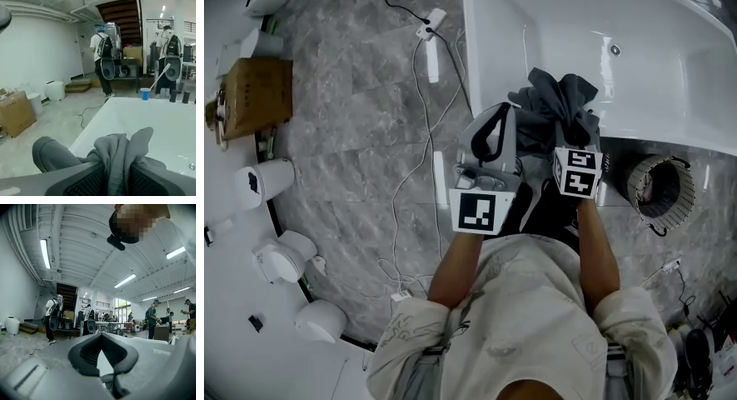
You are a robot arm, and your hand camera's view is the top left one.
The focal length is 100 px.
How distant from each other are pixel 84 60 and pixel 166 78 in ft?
12.065

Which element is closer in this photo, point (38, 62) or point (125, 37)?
point (38, 62)

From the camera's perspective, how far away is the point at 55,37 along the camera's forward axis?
122.27 inches

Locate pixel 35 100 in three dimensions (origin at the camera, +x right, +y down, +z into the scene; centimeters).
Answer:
(-135.1, 2.4, 206.3)

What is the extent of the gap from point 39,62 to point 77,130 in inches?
92.81

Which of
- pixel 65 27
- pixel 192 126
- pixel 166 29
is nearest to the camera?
pixel 192 126

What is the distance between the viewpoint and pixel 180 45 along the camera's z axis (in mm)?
1401

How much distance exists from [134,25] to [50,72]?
326.7 cm

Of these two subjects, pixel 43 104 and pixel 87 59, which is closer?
pixel 43 104

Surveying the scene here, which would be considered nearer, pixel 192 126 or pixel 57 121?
pixel 192 126

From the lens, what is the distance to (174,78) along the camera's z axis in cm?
155.8

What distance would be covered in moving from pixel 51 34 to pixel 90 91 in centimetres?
223.5

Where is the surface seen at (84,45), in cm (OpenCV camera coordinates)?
(-65.7, -239.7, 451.6)

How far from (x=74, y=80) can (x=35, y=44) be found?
1.779m

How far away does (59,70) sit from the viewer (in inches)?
132.77

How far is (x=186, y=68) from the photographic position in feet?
6.449

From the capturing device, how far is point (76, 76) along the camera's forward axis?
417.9cm

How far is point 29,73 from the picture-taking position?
2463mm

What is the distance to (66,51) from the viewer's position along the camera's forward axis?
3.597 metres

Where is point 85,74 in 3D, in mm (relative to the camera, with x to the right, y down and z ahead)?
(-593, -1107, 4739)

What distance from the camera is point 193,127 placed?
48.8 centimetres

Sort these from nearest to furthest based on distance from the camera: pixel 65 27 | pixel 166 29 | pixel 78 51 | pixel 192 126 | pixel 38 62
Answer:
pixel 192 126
pixel 166 29
pixel 38 62
pixel 65 27
pixel 78 51

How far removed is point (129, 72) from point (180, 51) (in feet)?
5.343
